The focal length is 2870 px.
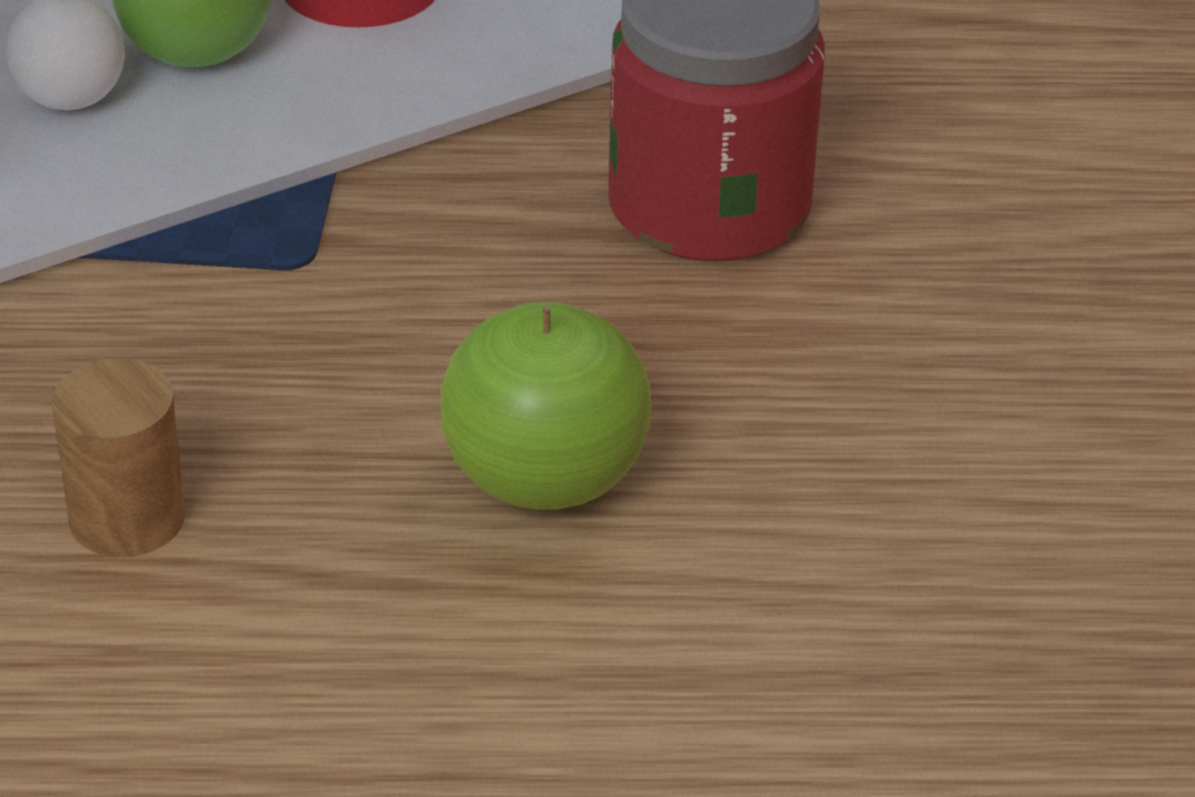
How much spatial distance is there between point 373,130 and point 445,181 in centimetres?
3.7

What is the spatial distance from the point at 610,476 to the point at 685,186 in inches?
5.80

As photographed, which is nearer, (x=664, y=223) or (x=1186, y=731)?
(x=1186, y=731)

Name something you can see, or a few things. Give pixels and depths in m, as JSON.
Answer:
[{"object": "jar", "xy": [714, 123], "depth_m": 1.035}]

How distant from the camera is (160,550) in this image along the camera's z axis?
3.158ft

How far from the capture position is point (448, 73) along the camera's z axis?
1.159 meters

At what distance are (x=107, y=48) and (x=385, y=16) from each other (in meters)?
0.125

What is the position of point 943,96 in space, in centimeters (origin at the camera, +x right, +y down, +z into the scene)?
(14.1, -12.3, 116.8)

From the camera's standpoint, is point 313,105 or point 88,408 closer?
point 88,408

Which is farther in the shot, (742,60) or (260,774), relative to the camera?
(742,60)

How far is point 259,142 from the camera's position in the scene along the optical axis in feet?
3.678

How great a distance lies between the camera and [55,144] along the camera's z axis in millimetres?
1117

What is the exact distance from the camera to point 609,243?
109.2 cm

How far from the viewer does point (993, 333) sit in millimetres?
1056

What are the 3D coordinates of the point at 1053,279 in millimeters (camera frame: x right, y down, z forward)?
(172, -45, 1081)

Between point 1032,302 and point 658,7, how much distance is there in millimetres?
178

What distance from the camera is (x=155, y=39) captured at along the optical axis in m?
1.129

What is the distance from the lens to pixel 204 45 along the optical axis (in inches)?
44.49
